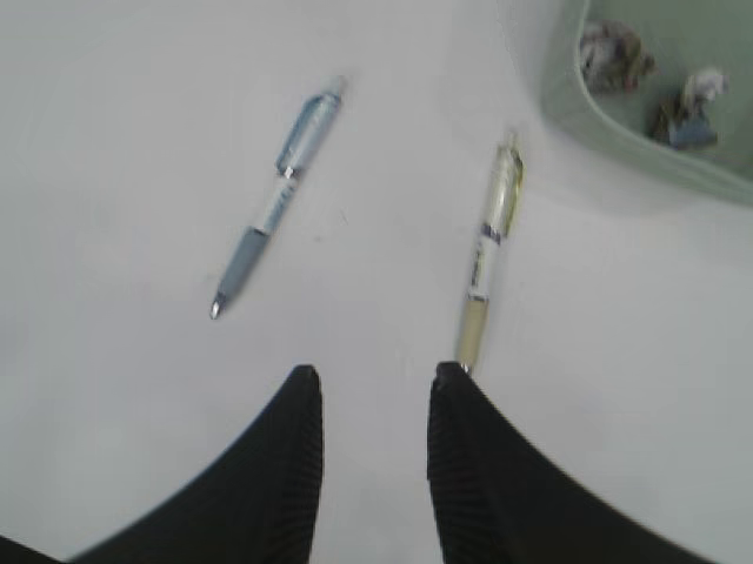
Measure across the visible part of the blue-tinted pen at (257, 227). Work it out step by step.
Actual size ≈ 14.9 cm
Endpoints: (210, 317), (338, 76)
Size in pixels = √((338 - 210)² + (317 - 76)²) = 273 px
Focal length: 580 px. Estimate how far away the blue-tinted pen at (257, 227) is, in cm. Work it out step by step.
Distance from the camera = focal length × actual size / size in pixels = 580 × 14.9 / 273 = 31.7 cm
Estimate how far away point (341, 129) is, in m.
0.314
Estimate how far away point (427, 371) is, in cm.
32.3
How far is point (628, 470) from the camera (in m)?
0.326
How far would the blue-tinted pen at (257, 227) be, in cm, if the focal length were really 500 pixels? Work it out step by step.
Distance from the camera = focal length × actual size / size in pixels = 500 × 14.9 / 273 = 27.3 cm
